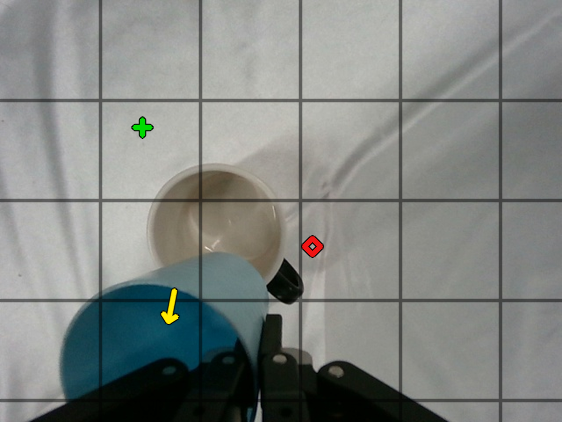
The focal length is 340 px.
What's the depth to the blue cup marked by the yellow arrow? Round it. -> 20 centimetres
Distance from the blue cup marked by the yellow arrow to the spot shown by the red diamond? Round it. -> 15 centimetres
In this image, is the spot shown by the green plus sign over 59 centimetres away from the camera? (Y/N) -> N
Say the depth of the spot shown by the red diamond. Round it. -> 31 centimetres
